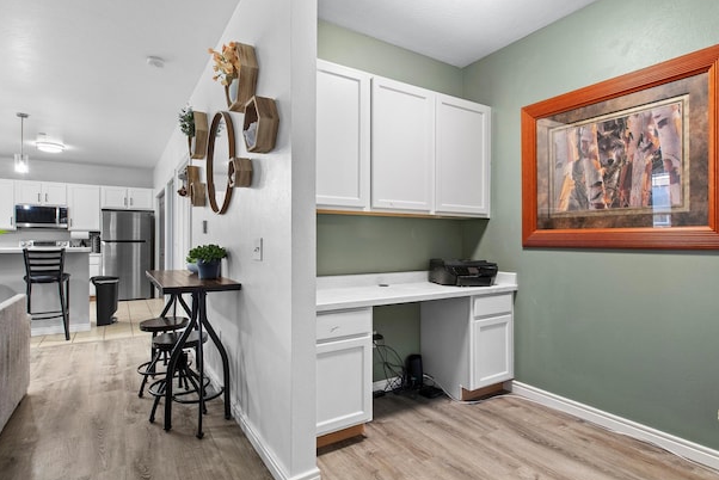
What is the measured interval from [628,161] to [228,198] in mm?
2419

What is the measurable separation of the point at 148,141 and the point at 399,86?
4280 mm

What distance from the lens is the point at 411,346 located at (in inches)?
124

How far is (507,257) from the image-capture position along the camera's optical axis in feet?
10.0

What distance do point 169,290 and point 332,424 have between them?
3.60ft

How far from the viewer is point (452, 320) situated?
2867 millimetres

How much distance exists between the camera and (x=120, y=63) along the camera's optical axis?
10.6 ft

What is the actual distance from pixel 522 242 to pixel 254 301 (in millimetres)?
1910

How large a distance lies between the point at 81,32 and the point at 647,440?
4286mm

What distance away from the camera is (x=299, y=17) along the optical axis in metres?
1.78

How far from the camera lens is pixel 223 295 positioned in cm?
287

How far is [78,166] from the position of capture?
708cm

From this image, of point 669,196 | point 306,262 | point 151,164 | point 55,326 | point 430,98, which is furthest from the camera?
point 151,164

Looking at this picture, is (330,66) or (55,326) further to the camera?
(55,326)

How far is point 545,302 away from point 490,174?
1035 millimetres

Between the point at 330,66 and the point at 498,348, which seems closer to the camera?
the point at 330,66

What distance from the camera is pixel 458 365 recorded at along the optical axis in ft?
9.20

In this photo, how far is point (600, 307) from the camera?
249 cm

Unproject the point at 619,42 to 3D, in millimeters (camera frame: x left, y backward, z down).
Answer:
(-1507, -2395, -1147)

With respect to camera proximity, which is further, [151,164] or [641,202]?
[151,164]

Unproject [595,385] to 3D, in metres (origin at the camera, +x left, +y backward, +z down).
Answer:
(-1.44, -2.49, 0.89)

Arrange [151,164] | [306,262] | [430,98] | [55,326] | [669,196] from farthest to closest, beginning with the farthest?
[151,164]
[55,326]
[430,98]
[669,196]
[306,262]

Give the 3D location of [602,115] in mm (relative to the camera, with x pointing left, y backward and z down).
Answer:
(-1461, -2477, -750)
